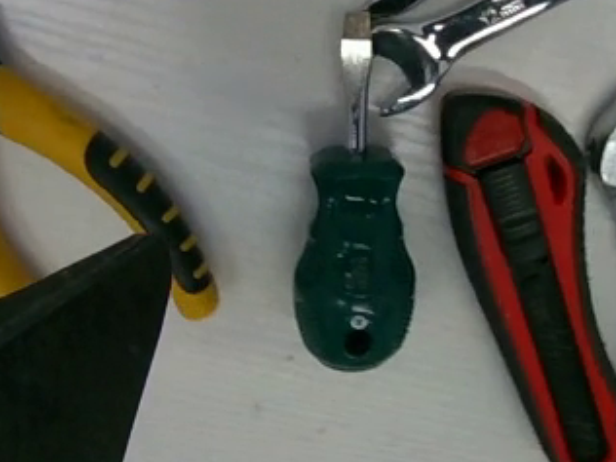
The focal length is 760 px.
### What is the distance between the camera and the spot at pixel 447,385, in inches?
9.9 in.

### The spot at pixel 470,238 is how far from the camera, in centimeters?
21.0 cm.

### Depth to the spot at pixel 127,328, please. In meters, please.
0.138 m.

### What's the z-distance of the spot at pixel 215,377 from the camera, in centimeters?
24.8 cm.

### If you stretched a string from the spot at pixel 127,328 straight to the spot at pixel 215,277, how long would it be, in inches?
3.7 in.

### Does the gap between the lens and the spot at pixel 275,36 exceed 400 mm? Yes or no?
No.

